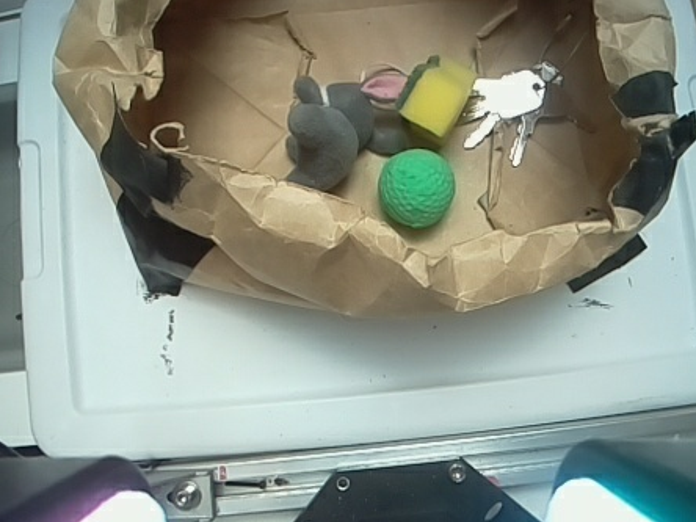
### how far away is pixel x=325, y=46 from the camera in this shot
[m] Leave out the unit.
0.316

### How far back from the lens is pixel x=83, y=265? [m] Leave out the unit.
0.296

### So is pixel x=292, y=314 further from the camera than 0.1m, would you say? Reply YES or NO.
YES

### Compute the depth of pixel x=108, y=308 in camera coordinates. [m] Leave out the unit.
0.291

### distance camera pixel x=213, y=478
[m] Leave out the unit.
0.277

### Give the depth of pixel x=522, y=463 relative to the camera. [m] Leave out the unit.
0.282

